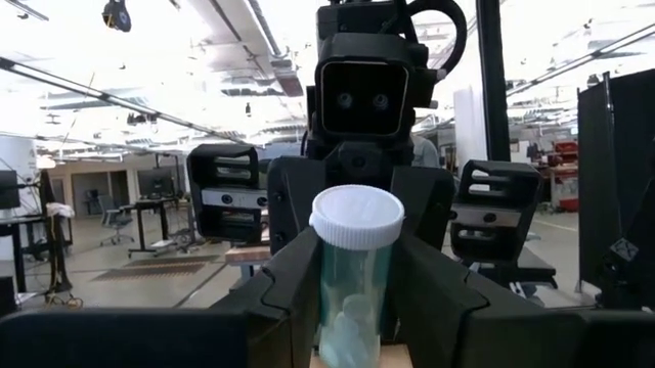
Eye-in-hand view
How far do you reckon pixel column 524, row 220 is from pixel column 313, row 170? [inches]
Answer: Somewhere around 4.0 in.
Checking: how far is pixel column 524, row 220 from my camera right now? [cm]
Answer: It's roughly 15.6 cm from the lens.
